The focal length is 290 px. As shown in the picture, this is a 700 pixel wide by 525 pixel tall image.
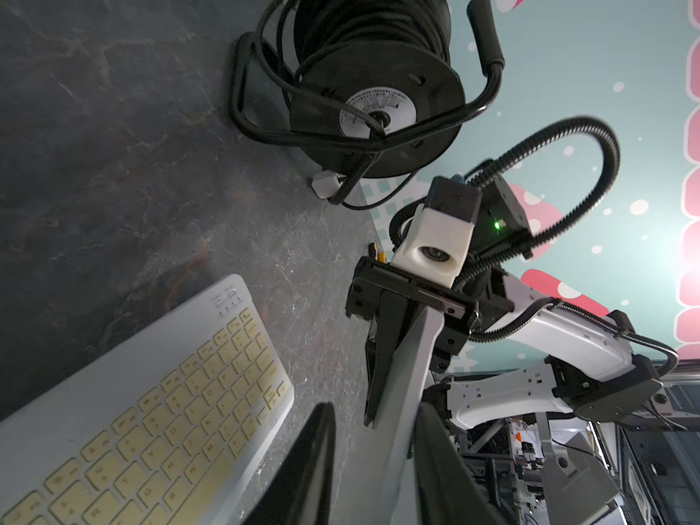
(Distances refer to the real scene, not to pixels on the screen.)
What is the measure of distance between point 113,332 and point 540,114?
71.8 centimetres

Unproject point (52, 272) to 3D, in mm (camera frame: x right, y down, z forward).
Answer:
(-198, 6, 213)

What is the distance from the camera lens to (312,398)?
41.9 cm

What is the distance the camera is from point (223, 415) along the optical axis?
26.7 cm

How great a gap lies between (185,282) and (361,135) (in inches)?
11.16

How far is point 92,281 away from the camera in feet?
0.76

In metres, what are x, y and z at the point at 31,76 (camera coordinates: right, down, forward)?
(-0.221, -0.122, 0.220)

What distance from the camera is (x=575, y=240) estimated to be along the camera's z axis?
2.054 ft

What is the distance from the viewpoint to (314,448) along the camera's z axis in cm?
7.8

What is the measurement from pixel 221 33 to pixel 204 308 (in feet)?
1.11

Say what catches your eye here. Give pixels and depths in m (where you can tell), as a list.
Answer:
- yellow keypad (158,414): 0.224 m
- black cable reel (371,91)

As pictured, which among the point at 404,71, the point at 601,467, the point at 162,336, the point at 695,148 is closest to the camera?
the point at 162,336

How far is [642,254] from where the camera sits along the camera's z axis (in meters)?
0.59

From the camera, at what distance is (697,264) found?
22.05 inches

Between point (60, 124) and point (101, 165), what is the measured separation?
32mm

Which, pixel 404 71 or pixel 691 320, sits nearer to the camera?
pixel 404 71

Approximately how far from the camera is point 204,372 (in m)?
0.26

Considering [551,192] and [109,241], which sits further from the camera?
[551,192]
